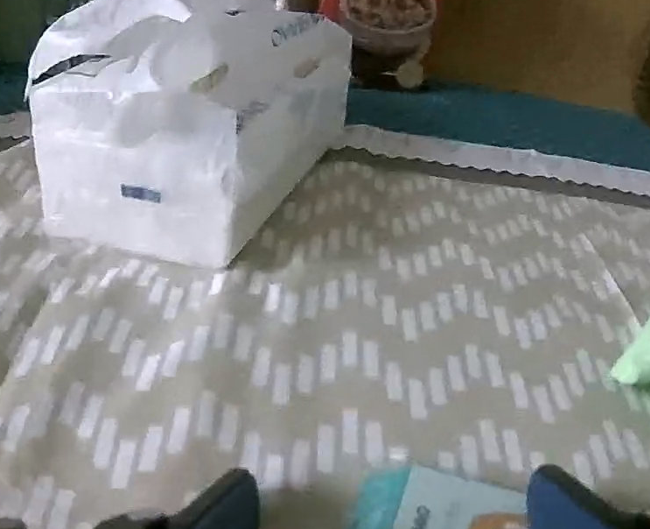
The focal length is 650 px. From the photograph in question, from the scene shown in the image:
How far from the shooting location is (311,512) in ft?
0.510

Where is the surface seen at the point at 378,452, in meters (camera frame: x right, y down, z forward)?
(0.014, 0.052, 0.173)

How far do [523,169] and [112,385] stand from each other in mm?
256

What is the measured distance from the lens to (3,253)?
0.764 ft

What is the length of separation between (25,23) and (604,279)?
44.5 centimetres

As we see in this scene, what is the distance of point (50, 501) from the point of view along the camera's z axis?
14.7 centimetres

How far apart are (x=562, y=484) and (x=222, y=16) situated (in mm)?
223

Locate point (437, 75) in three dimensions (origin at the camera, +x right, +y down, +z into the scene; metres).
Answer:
(0.097, -0.170, 0.558)

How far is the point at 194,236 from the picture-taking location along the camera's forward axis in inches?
9.06

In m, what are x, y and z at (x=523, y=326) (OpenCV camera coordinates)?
(0.071, 0.022, 0.226)

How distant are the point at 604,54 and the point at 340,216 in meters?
0.408

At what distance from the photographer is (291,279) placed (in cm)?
23.6

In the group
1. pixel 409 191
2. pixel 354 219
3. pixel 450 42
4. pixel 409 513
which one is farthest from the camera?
pixel 450 42

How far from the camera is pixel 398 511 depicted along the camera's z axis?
14.6cm

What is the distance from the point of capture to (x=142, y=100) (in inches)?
8.33

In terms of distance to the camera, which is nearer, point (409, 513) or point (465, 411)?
point (409, 513)

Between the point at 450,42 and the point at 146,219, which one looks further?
the point at 450,42

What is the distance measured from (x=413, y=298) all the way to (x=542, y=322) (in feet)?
0.160

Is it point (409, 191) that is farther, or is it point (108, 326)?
point (409, 191)

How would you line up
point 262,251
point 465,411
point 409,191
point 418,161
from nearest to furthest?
point 465,411
point 262,251
point 409,191
point 418,161

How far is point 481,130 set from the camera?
40.1 cm

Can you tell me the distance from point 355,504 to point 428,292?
0.100 meters

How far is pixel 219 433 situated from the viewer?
17.4cm
